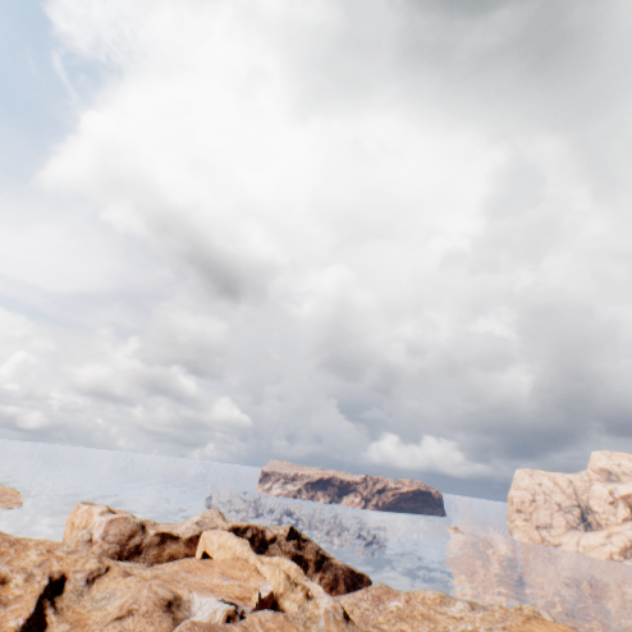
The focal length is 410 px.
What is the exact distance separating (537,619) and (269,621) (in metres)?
22.5

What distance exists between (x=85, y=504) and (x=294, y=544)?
36982 mm

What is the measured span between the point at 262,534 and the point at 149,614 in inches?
1891

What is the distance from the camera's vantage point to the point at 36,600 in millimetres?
29129

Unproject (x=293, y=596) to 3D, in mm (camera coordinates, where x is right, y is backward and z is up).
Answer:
(-3368, -52383, -33824)

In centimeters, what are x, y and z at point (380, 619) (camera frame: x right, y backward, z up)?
(522, -3968, -2702)

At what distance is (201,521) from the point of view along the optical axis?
7036 centimetres

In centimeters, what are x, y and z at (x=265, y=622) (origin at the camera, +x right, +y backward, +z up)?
(-398, -3079, -2173)

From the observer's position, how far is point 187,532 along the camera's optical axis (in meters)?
63.9

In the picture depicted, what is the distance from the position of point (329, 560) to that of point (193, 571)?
3895 cm

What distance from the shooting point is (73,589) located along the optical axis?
1347 inches

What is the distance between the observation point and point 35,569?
32947 millimetres

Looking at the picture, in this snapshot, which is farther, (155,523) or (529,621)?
(155,523)

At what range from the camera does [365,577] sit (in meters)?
82.8

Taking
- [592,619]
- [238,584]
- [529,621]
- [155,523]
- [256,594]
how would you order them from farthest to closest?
1. [592,619]
2. [155,523]
3. [238,584]
4. [256,594]
5. [529,621]

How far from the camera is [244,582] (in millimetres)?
47105

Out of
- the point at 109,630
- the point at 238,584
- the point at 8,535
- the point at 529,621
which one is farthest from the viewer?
the point at 8,535

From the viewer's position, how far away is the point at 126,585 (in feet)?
115

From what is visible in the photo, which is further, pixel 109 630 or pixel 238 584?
pixel 238 584

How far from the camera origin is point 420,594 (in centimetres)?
5403

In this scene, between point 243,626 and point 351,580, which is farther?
point 351,580

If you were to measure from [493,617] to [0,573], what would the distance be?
40.9 meters

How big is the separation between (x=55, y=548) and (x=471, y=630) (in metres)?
51.2
